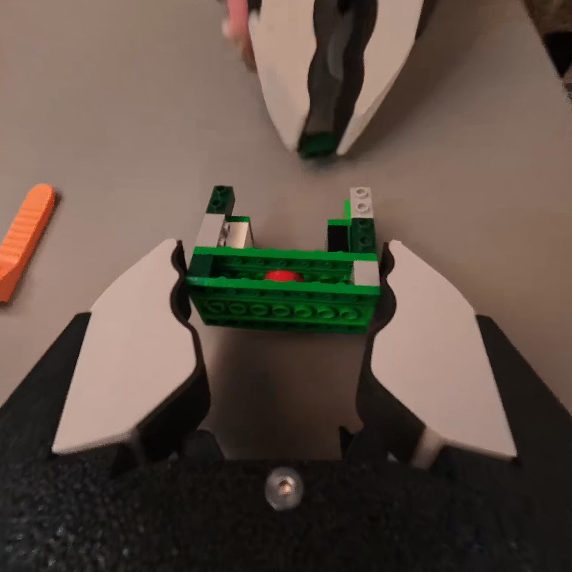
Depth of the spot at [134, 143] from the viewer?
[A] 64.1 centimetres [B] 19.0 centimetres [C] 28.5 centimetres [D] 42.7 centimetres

B

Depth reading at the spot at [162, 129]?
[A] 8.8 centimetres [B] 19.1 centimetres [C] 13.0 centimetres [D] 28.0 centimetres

B

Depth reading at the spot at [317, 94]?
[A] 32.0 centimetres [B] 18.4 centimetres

B

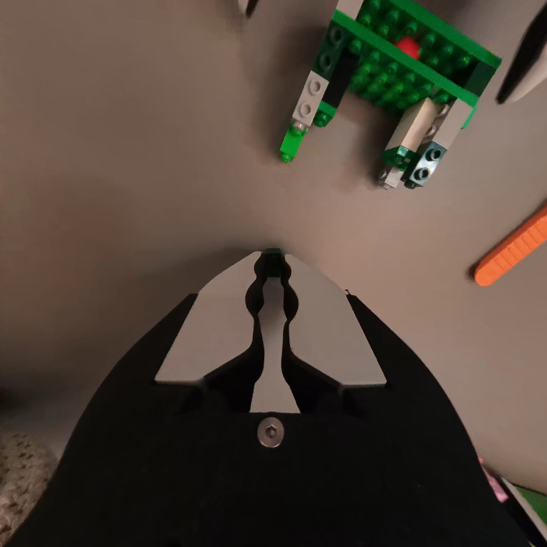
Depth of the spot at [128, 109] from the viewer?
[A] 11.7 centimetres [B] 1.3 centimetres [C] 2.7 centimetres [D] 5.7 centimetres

A

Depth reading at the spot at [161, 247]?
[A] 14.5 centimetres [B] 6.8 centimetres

A

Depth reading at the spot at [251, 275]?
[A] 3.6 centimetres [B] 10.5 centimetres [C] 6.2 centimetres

B

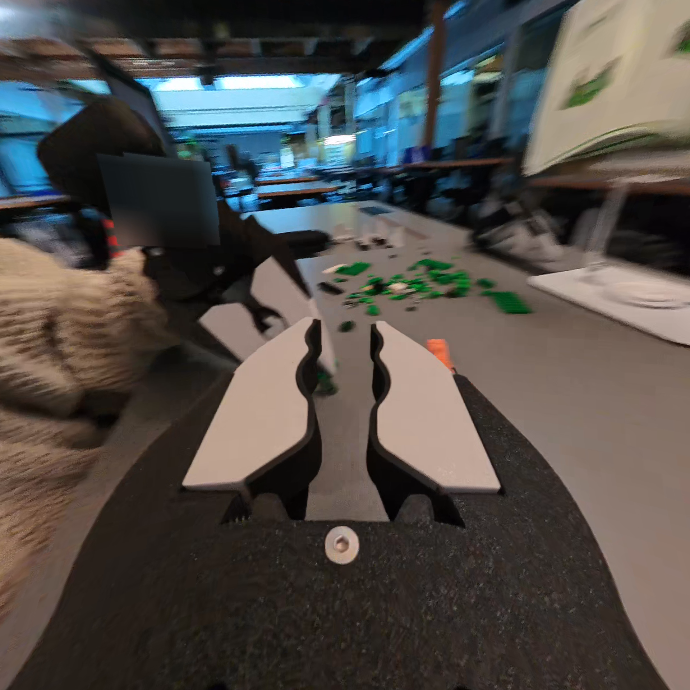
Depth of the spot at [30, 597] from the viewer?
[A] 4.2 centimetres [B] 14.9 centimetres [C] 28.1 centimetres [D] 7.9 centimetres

B

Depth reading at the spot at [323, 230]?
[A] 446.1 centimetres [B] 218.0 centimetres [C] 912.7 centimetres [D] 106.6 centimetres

D

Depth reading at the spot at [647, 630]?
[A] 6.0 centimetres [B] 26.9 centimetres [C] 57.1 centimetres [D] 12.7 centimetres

D

